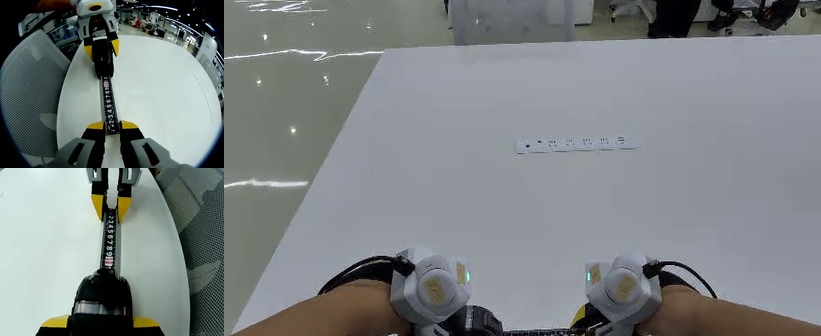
Is it the case that point (40, 254) is closer to the camera than point (20, 223)?
yes
What depth does the camera see point (91, 261) at?
182 mm
Find the depth of point (28, 223).
224 mm
what depth is point (173, 216) at
261 mm
Compare the depth of point (153, 188) and point (145, 214); which is closer to the camera?
point (145, 214)
distance point (28, 223) and point (91, 261)
178 mm
Not the pixel distance, the real one: how far is point (20, 223) from point (153, 188)?
342 mm
